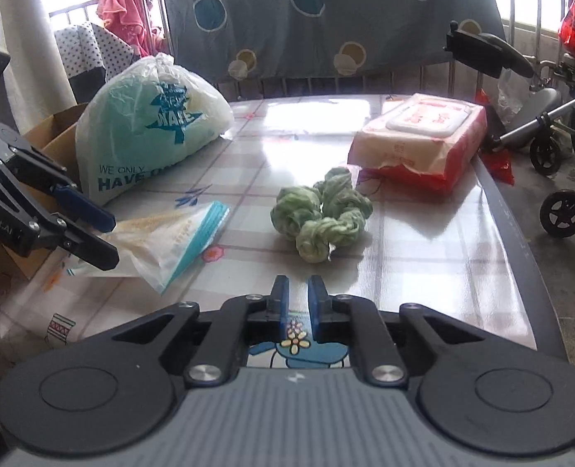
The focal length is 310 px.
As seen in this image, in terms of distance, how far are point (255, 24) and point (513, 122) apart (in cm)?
130.0

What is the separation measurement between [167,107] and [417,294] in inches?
14.43

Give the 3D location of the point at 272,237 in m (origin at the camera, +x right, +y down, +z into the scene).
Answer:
(-0.014, 0.004, 0.298)

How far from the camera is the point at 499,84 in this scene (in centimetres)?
106.3

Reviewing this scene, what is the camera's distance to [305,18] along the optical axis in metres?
1.235

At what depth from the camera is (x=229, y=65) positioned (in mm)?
1535

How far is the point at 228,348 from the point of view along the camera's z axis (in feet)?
0.222

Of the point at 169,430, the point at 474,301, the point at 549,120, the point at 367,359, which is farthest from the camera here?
the point at 549,120

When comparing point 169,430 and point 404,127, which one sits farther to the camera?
point 404,127

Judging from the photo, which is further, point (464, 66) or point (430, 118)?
point (464, 66)

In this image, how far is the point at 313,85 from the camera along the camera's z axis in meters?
1.532

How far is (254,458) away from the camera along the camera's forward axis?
0.126 feet

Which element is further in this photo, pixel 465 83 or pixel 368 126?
pixel 465 83

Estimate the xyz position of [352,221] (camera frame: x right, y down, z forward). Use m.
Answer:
(0.053, -0.010, 0.249)

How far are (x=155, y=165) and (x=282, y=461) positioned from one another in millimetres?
410

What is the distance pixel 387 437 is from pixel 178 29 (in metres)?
1.987

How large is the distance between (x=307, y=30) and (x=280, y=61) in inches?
9.11

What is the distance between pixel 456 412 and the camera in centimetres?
4.3

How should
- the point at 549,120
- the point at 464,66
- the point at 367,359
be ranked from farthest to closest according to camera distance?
the point at 464,66, the point at 549,120, the point at 367,359

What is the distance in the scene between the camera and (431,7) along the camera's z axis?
1000 millimetres

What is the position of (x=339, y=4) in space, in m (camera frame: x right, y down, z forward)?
(0.240, -1.062, 1.138)

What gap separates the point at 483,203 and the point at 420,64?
1.279 m

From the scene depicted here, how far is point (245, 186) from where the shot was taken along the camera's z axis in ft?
1.203
